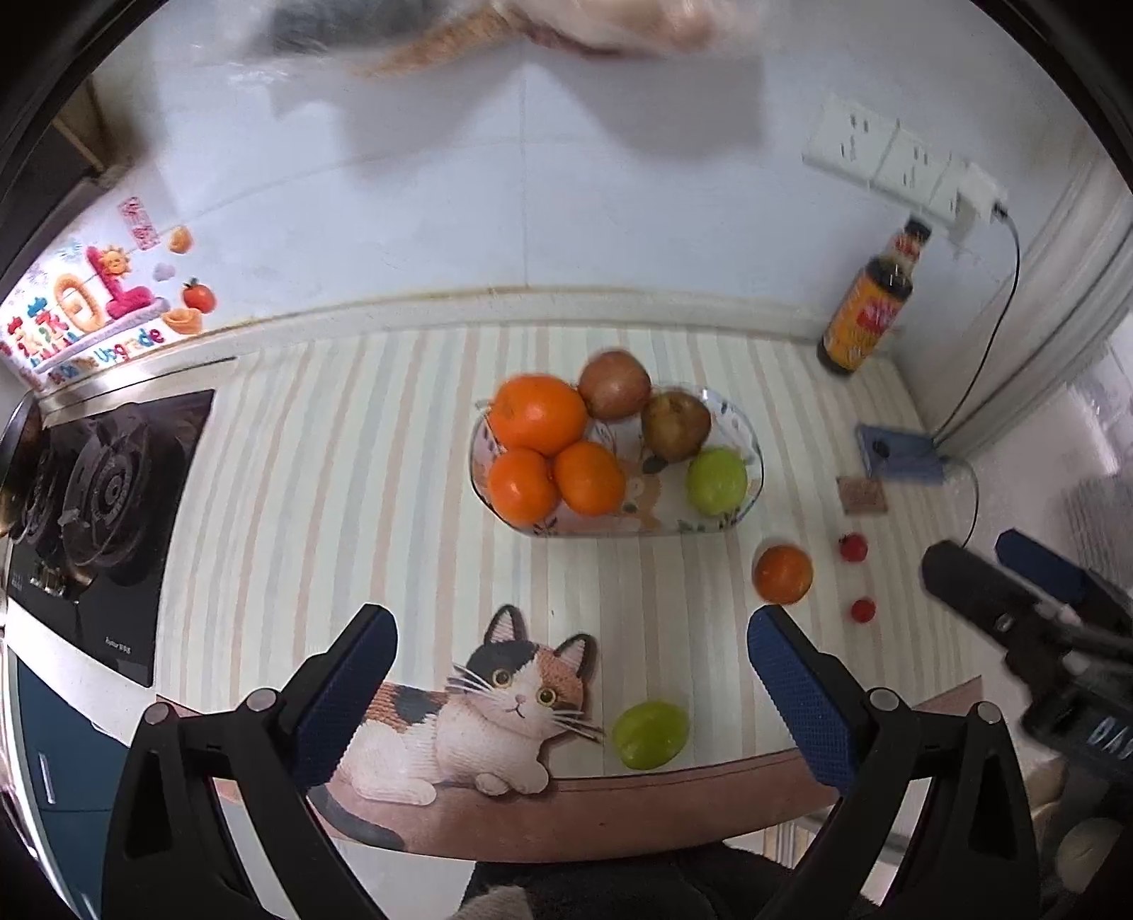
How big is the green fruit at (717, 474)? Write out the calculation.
Real size: about 6.2 cm
Edges: (715, 517), (720, 446)
Size in pixels = sqrt((720 - 715)^2 + (517 - 446)^2) = 71 px
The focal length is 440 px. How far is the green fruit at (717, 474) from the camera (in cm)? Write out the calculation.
Depth = focal length * real size / size in pixels = 440 * 6.2 / 71 = 38.4 cm
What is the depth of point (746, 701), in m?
0.323
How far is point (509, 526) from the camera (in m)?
0.354
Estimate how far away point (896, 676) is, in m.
0.326
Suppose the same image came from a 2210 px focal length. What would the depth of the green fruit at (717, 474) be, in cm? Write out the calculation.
Depth = focal length * real size / size in pixels = 2210 * 6.2 / 71 = 193.0 cm
